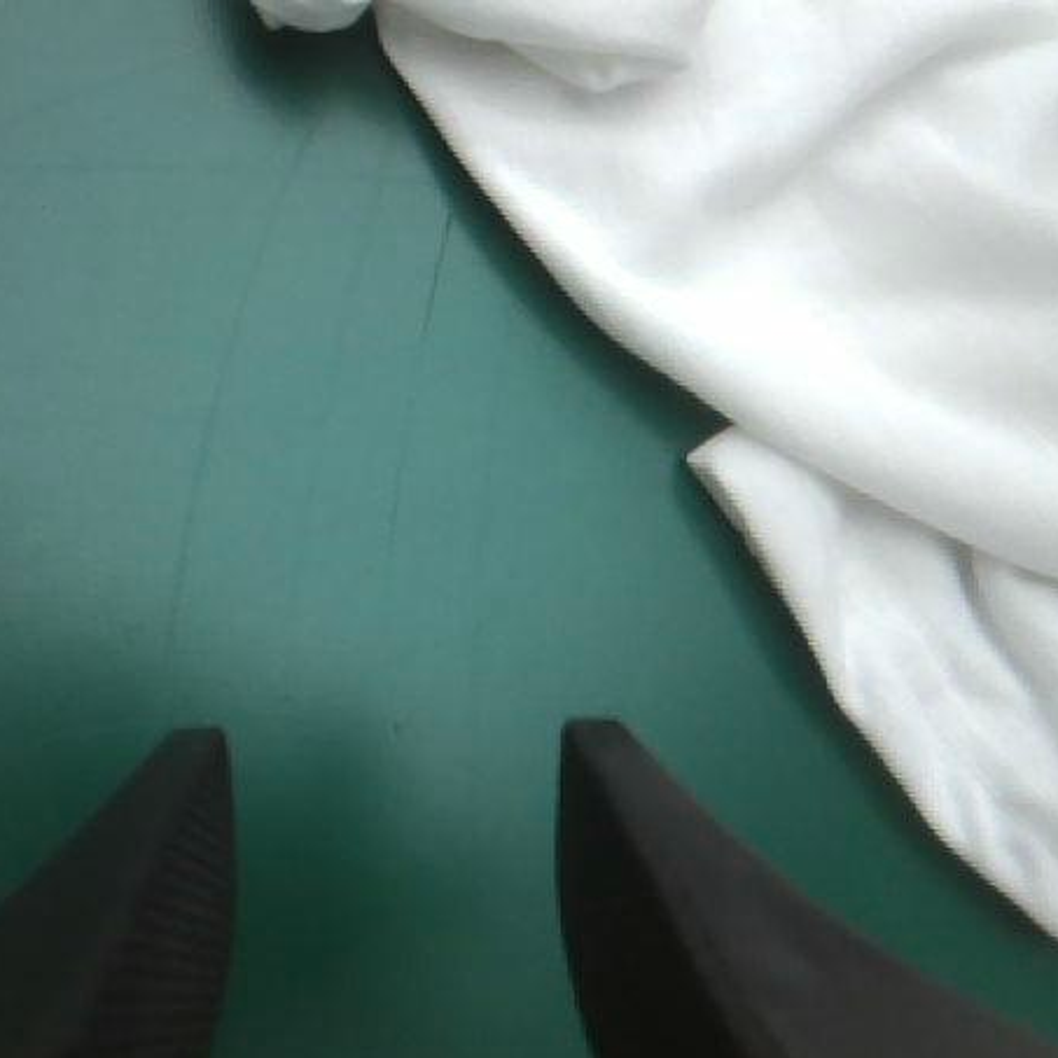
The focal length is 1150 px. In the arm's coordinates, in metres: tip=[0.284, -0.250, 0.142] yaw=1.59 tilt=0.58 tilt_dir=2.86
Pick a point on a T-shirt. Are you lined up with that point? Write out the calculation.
T-shirt: at (865, 302)
Going straight down, the gripper lands at: (322, 781)
Offset right in the image ≈ 0.100 m
Offset up in the image ≈ 0.082 m
Image right, in the arm's axes = (cos(yaw), sin(yaw)) = (cos(1.59), sin(1.59)) = (-0.019, 1.000)
Image up, in the arm's axes = (-sin(yaw), cos(yaw)) = (-1.000, -0.019)
Move = offset right × image right + offset up × image up = 0.100 × (-0.019, 1.000) + 0.082 × (-1.000, -0.019) = (-0.084, 0.098) m
New position = tip + move = (0.284, -0.250) + (-0.084, 0.098) = (0.200, -0.152) m
Length of the move = √((-0.084)² + 0.098²) = 0.129 m
Lined up (within 0.02 m)? 0.129 ≥ 0.02, so no
